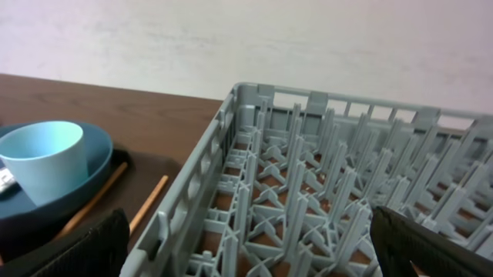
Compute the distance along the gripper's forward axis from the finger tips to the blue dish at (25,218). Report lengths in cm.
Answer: 10.7
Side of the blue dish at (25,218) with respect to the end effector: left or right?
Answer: left
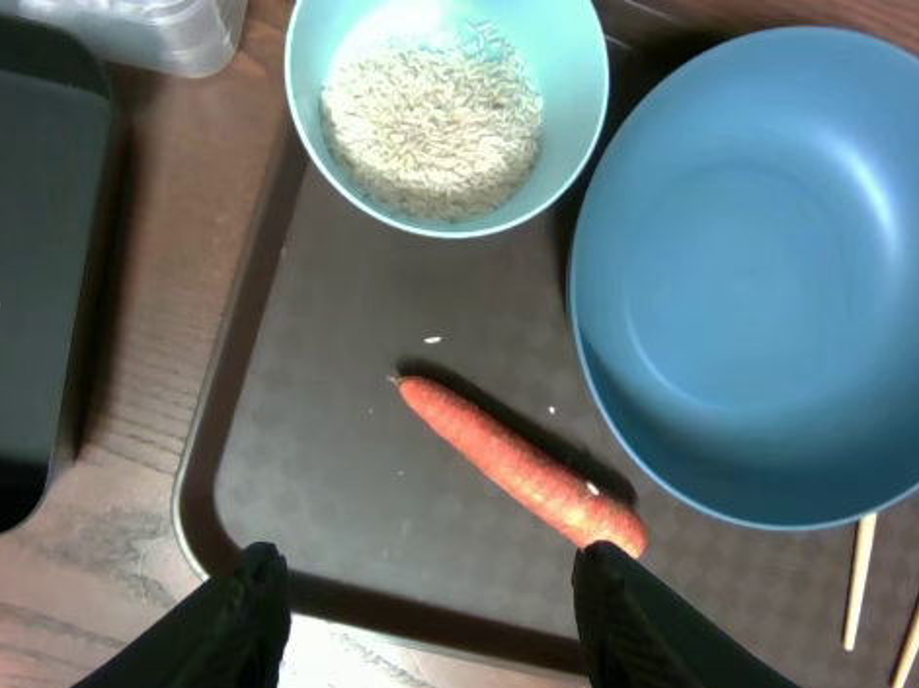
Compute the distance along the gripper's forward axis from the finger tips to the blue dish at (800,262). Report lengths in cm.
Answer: 21.7
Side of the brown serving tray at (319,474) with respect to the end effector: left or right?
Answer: left
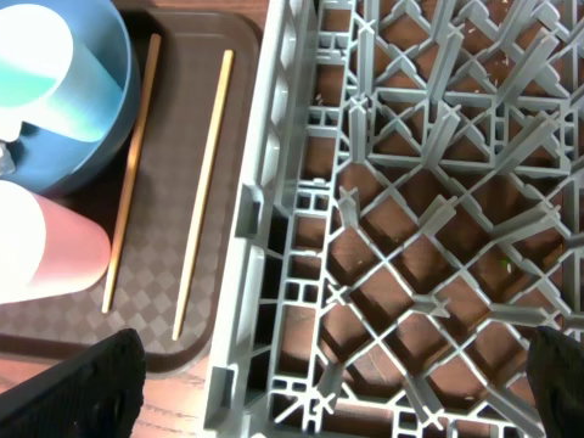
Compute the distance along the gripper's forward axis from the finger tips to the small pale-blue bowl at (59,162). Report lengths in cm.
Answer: 24.7
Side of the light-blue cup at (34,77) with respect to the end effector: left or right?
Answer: left
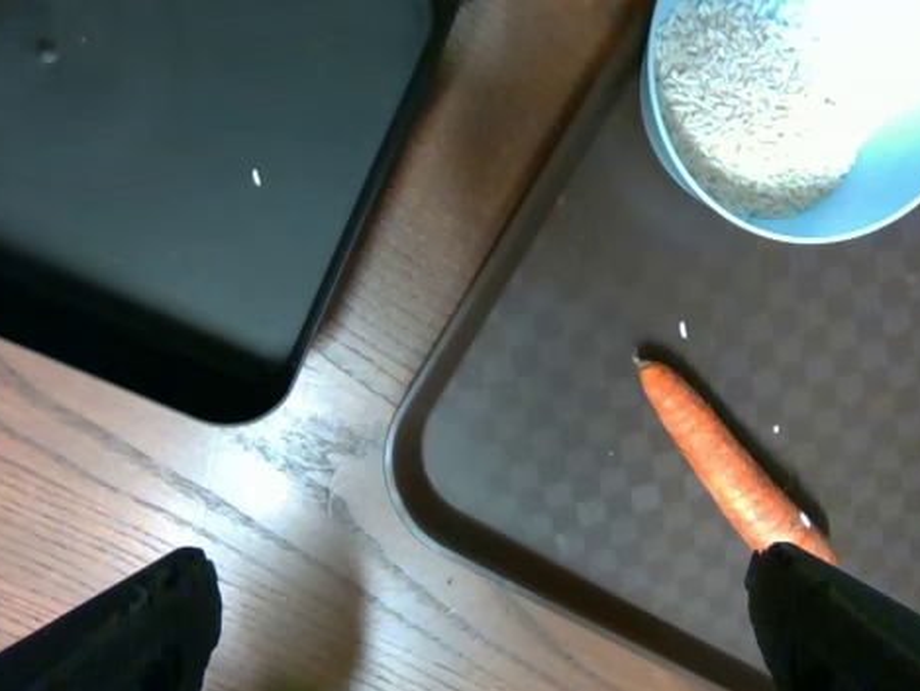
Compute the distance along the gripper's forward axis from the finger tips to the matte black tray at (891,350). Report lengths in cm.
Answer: 18.0
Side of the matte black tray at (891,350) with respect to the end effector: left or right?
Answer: right
